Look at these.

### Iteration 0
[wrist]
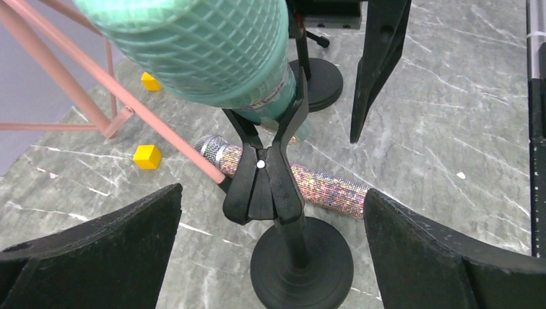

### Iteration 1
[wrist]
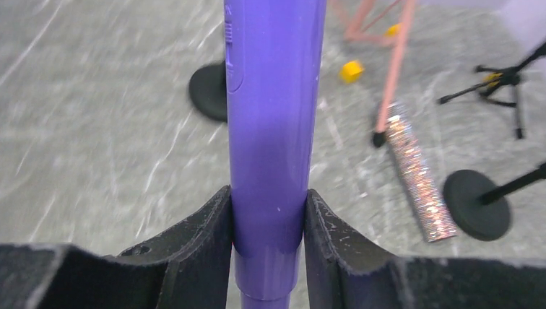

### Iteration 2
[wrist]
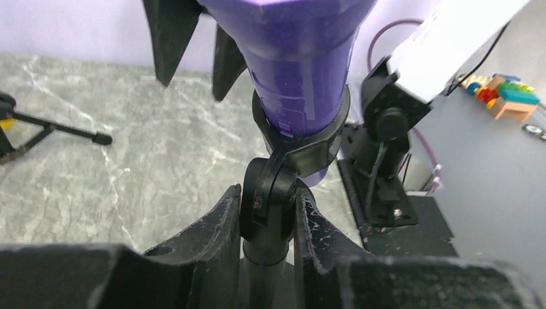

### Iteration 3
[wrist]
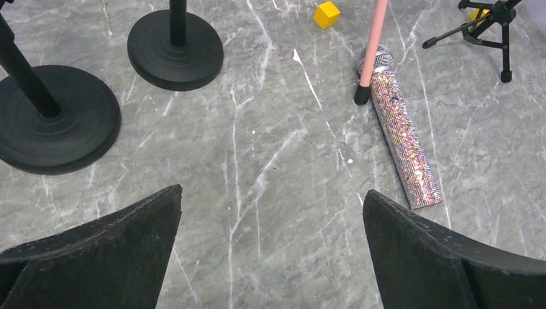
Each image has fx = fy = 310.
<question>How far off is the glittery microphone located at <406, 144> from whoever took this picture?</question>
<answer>38.6 centimeters.</answer>
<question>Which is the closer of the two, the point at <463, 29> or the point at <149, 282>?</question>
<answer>The point at <149, 282>.</answer>
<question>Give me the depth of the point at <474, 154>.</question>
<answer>46.0 centimeters.</answer>
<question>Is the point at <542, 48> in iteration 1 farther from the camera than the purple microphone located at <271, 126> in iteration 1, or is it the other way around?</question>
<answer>The point at <542, 48> in iteration 1.</answer>
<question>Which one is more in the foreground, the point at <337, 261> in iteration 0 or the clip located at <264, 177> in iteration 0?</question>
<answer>The clip located at <264, 177> in iteration 0.</answer>
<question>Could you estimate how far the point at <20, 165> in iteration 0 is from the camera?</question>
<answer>49.9 centimeters.</answer>
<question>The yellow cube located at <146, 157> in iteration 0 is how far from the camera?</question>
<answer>43.4 centimeters.</answer>
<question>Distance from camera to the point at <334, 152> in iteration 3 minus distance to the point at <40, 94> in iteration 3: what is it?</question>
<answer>12.0 centimeters.</answer>
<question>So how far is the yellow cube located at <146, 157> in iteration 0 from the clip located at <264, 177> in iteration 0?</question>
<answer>32.7 centimeters.</answer>
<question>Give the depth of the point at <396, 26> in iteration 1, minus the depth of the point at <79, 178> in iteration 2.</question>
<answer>24.9 centimeters.</answer>
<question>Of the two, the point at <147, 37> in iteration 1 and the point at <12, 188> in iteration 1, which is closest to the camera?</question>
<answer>The point at <12, 188> in iteration 1.</answer>
